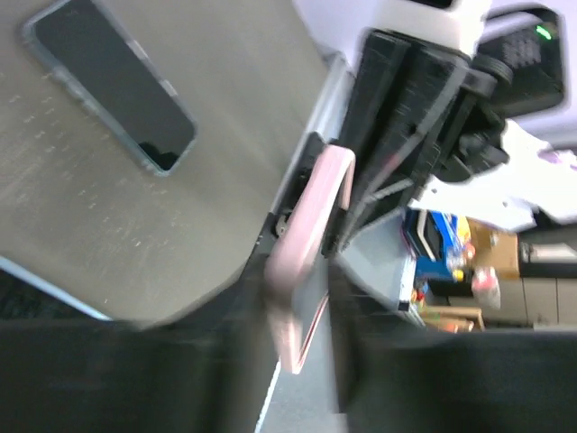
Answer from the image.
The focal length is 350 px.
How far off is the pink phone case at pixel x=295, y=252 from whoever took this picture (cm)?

12.3

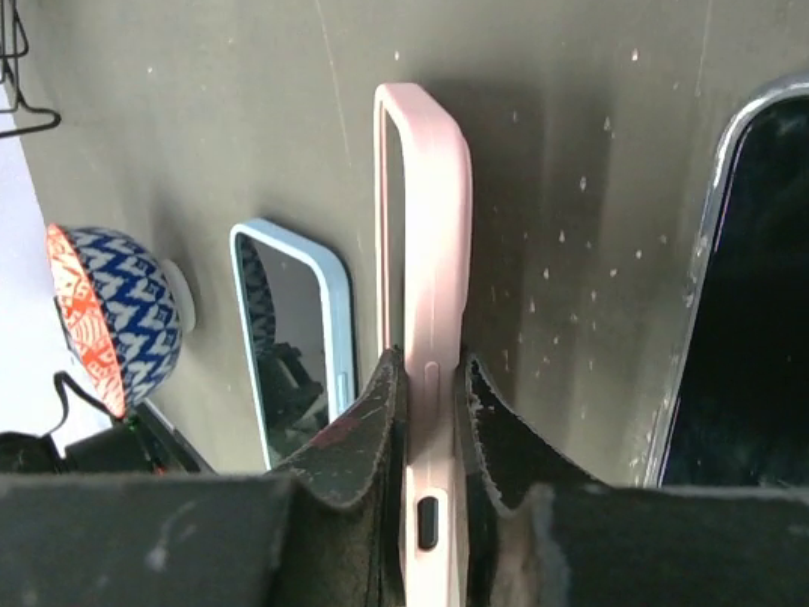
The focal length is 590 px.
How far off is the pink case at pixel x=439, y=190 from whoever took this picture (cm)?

10.8

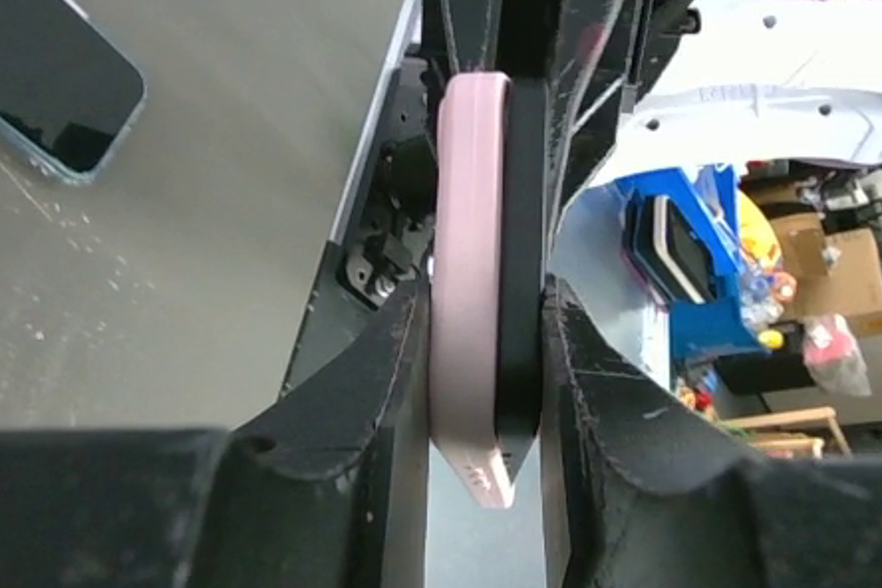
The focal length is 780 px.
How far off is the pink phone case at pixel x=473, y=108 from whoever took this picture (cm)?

14.5

